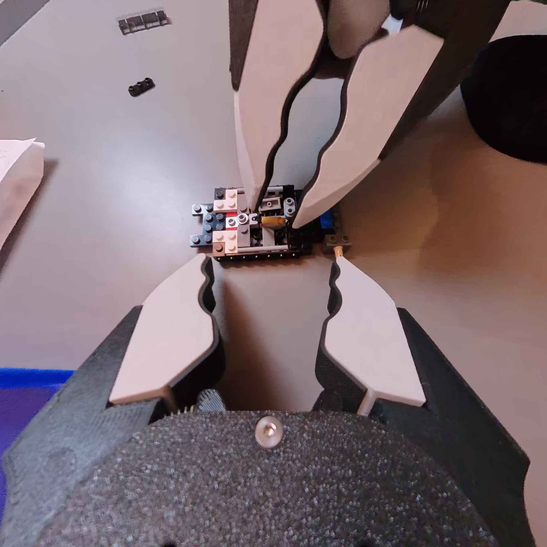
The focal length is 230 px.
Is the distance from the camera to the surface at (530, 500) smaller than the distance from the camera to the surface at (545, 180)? yes
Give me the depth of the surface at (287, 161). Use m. 0.183
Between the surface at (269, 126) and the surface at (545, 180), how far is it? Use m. 0.221
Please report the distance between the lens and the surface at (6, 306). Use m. 0.146
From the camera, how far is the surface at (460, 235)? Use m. 0.162
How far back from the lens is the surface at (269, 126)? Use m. 0.105
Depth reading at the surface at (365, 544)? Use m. 0.036
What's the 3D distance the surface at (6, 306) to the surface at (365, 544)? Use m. 0.216
